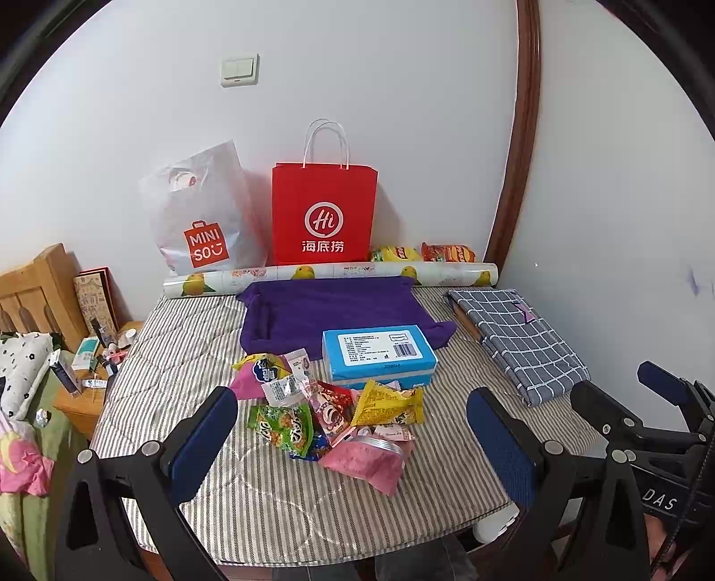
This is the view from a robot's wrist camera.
<question>Which of the purple cloth tray at pixel (x=331, y=313) or the yellow packet at pixel (x=389, y=402) is the shorter distance from the camera?</question>
<answer>The yellow packet is closest.</answer>
<question>Which of the green packet at pixel (x=282, y=429) or the red paper bag at pixel (x=324, y=215) is the shorter distance from the camera?</question>
<answer>The green packet is closest.</answer>
<question>Which of the striped table at pixel (x=188, y=340) or the blue box at pixel (x=380, y=358) is the shorter distance from the camera?</question>
<answer>The blue box is closest.</answer>
<question>Which of the surface at (x=292, y=356) or the surface at (x=174, y=119) is the shorter distance from the camera?</question>
<answer>The surface at (x=292, y=356) is closest.</answer>
<question>Which of the surface at (x=333, y=539) or the surface at (x=124, y=341) is the shorter distance from the camera?</question>
<answer>The surface at (x=333, y=539) is closest.</answer>
<question>Which of the surface at (x=190, y=424) or the pink pouch at pixel (x=367, y=465) is the shorter distance from the camera?</question>
<answer>The surface at (x=190, y=424) is closest.</answer>
